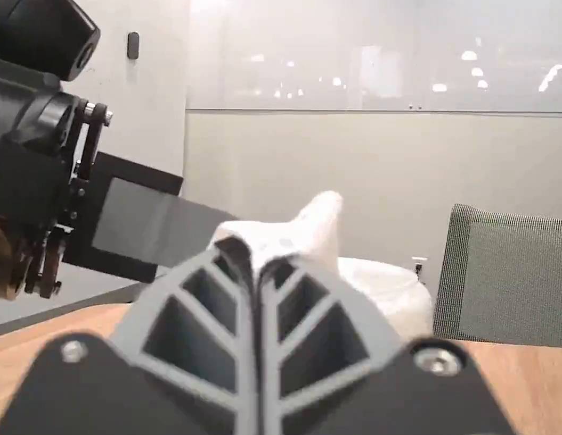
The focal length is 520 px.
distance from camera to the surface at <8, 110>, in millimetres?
158 mm

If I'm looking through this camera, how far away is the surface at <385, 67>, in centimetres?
250.0 cm

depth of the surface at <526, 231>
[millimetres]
963 mm

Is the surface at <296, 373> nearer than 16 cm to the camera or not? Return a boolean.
true

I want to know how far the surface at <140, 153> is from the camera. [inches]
96.1 in

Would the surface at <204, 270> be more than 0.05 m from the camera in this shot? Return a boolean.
true

